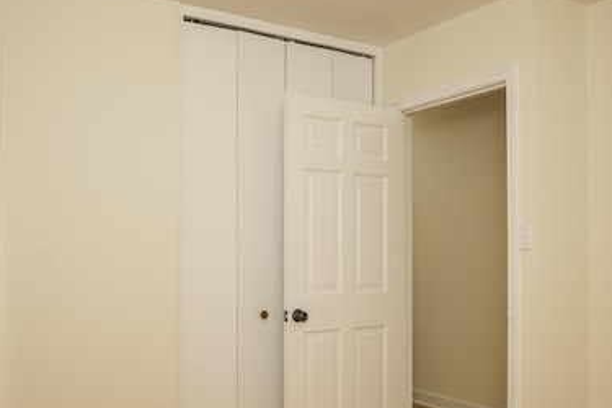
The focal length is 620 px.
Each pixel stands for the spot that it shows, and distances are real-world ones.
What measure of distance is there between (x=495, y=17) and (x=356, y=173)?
1.07m

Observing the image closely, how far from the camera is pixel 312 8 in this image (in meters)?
3.34

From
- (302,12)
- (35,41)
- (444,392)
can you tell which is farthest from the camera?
(444,392)

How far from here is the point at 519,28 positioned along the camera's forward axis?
315cm

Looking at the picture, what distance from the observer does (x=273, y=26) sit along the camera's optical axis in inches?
139

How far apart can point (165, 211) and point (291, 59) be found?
3.92 ft

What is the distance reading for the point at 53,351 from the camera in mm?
2736

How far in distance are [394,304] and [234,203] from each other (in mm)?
1135

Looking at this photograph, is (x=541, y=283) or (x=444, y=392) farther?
(x=444, y=392)

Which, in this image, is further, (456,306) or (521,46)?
(456,306)

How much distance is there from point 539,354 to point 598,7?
1.82 meters

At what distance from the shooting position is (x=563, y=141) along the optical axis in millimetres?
3212

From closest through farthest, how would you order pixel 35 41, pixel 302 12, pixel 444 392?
pixel 35 41 → pixel 302 12 → pixel 444 392

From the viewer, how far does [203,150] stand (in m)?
3.26

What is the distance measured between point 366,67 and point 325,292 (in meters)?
1.47

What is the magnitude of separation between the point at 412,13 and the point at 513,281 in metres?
1.52

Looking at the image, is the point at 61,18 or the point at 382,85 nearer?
the point at 61,18

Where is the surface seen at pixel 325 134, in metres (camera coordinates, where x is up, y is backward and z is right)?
(0.38, -3.45, 0.11)

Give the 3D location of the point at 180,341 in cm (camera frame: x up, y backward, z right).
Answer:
(-70, -306, -64)

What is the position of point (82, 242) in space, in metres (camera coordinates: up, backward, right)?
(-0.18, -2.85, -1.05)

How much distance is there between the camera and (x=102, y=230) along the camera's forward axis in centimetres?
290

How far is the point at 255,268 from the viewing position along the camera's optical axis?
3.36 meters

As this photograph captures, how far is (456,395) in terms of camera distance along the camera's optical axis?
483 cm
